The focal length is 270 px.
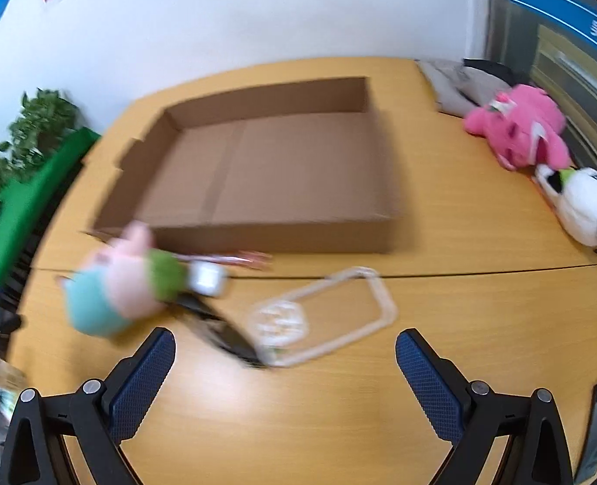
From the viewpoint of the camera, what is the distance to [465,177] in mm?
370

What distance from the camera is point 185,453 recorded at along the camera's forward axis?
0.685 ft

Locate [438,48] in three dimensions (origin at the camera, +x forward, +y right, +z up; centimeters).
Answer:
(62.8, 47.8, 65.6)

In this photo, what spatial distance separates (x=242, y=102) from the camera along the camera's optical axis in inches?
18.47

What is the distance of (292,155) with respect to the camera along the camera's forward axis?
436 millimetres

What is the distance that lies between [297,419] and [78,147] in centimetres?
132.5

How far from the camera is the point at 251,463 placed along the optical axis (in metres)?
0.203

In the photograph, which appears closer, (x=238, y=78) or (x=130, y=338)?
(x=130, y=338)

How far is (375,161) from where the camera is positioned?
406 mm

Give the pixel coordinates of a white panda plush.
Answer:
(589, 204)

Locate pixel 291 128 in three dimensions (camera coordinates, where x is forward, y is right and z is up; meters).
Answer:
(0.483, -0.012, 0.221)

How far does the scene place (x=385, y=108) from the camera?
50.0 centimetres

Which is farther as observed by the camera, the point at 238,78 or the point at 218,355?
the point at 238,78

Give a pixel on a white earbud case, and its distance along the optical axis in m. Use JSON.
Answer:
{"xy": [209, 280], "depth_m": 0.307}

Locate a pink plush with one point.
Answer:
(520, 135)

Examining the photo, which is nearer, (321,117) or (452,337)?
(452,337)

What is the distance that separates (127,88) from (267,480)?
1190 millimetres

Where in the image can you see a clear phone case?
(324, 313)

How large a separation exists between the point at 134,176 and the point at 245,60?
0.591m

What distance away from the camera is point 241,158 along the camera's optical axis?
44.9cm

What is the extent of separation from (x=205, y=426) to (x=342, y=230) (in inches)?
10.25

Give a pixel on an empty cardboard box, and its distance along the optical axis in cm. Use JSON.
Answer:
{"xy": [281, 169], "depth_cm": 41.9}
